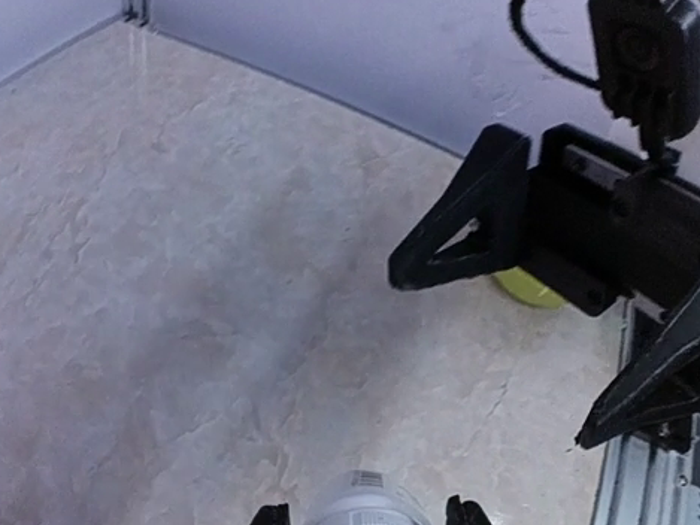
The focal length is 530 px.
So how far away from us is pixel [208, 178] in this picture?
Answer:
roughly 46.0 cm
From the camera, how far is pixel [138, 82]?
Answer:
roughly 53.5 cm
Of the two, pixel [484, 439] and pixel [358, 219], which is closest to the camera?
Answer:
pixel [484, 439]
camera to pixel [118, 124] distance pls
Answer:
roughly 48.5 cm
